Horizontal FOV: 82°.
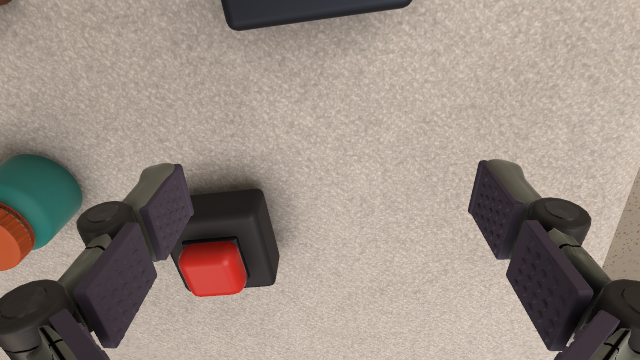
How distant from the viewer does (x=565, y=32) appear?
0.307 m

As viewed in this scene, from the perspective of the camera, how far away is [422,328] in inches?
20.26

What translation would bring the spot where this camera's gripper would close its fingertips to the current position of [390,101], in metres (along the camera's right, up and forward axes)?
(0.062, 0.075, 0.202)

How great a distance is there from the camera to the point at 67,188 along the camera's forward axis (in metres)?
0.379

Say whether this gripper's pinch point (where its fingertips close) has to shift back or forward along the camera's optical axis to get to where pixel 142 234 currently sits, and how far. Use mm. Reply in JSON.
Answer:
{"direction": "back", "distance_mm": 31}

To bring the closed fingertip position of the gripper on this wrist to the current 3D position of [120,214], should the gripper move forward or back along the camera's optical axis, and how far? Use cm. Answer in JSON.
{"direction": "back", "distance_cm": 3.2}

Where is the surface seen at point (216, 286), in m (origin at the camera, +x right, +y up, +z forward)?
(-0.097, -0.100, 0.349)

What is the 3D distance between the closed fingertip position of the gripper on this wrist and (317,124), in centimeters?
22.3

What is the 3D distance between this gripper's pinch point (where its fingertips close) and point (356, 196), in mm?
262

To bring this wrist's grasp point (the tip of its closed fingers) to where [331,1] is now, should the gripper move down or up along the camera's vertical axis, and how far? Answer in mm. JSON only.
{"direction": "up", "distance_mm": 120}

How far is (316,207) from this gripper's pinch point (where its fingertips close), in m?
0.270

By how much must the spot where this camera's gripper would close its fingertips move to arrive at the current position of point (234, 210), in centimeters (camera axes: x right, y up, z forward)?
(-8.4, -2.6, 20.9)

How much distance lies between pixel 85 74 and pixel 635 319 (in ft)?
1.310

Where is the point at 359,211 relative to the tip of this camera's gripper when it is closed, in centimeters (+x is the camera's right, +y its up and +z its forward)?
(4.0, -3.3, 27.0)

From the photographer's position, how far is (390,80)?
0.332 meters

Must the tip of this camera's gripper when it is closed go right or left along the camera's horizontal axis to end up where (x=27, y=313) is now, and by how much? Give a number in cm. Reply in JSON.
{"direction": "left", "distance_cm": 6.5}

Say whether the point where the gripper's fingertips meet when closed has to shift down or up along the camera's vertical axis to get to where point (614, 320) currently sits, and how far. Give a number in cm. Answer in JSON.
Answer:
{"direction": "down", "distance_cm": 2.6}

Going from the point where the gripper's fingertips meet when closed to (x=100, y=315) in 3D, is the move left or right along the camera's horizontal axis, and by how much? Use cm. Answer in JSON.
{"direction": "left", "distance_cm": 5.7}

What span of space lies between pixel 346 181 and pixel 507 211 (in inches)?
10.99

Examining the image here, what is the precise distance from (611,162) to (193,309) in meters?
0.520
